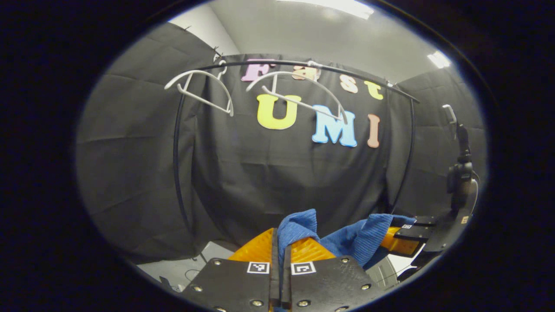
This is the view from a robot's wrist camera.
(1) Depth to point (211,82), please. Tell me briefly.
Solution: From where the picture was taken, point (211,82) is about 915 millimetres away.
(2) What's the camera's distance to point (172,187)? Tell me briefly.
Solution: The depth of point (172,187) is 753 millimetres.
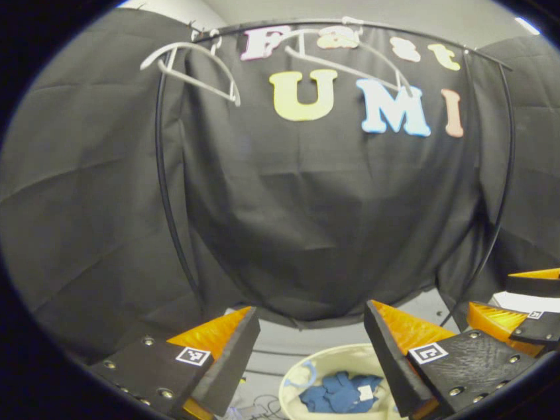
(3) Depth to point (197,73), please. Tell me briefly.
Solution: From where the picture was taken, point (197,73) is about 854 millimetres away.
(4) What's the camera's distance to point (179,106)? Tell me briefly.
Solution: The depth of point (179,106) is 911 millimetres.
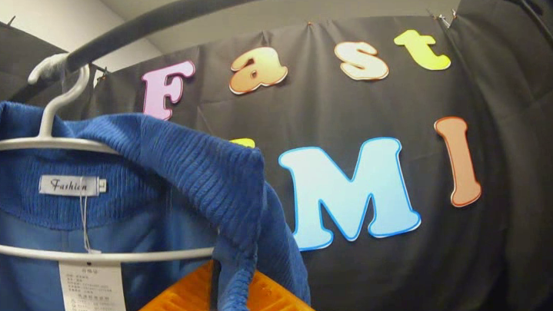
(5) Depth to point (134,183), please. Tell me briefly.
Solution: From where the picture was taken, point (134,183) is about 158 millimetres away.
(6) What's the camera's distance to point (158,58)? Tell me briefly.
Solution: The depth of point (158,58) is 1008 millimetres.
